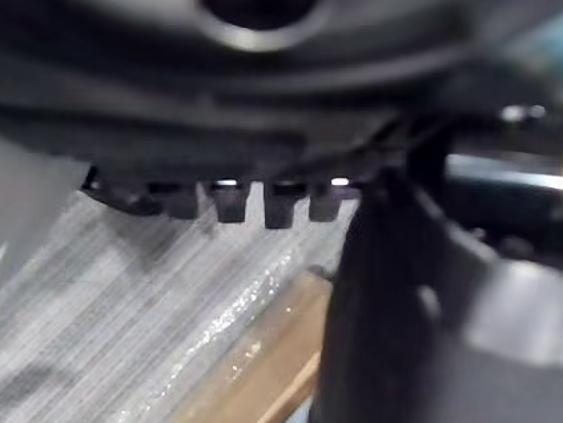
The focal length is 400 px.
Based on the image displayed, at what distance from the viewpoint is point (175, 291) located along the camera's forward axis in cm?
62.7

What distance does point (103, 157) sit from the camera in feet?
0.21

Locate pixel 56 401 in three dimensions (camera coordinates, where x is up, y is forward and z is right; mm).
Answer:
(-297, 580, -353)

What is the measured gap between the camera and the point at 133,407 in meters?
0.62

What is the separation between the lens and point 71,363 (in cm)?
58.1

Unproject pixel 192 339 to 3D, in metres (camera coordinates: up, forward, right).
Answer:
(-0.216, 0.642, -0.150)

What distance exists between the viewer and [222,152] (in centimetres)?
6.3

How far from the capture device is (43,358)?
56.5cm

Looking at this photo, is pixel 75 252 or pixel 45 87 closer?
pixel 45 87

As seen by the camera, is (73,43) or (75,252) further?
(75,252)

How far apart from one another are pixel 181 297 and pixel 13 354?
25.8 cm

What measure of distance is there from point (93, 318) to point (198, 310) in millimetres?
164

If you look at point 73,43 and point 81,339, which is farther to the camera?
point 81,339

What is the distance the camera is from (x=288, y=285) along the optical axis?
0.59m

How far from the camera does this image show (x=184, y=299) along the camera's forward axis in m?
0.63

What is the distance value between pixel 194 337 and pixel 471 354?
0.65 metres

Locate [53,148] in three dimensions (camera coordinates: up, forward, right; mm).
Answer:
(10, 61, -36)

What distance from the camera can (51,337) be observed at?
565 mm

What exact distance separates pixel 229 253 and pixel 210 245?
0.04 meters

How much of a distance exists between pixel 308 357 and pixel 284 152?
17.29 inches

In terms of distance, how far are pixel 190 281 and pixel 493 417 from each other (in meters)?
0.62
